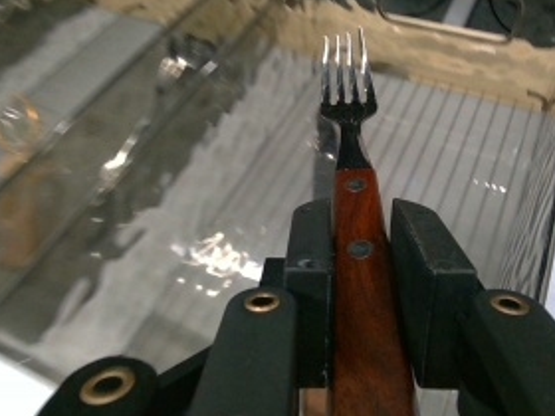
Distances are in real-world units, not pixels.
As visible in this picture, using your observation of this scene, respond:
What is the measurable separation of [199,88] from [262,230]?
0.081m

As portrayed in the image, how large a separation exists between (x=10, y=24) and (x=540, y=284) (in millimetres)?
371

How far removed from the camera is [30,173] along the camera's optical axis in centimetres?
18.0

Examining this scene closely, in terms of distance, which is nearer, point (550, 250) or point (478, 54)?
point (550, 250)

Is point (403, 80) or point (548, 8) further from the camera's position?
point (403, 80)

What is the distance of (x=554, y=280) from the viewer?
0.192 m

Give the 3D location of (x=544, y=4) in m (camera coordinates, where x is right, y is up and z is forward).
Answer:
(0.146, 0.112, 0.221)

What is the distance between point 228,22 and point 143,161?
0.401 feet

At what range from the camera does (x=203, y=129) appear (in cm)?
20.7

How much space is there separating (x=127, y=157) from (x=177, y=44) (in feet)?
0.209

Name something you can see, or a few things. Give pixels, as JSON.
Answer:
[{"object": "fork", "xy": [347, 111]}]

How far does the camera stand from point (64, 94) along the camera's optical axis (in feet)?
1.050

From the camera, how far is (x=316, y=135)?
0.263 metres

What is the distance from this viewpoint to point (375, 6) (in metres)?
0.271

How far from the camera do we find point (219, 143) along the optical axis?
224 millimetres

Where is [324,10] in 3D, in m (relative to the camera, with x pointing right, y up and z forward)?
(0.031, 0.128, 0.276)

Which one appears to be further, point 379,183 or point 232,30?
point 232,30

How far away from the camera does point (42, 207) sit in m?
0.191
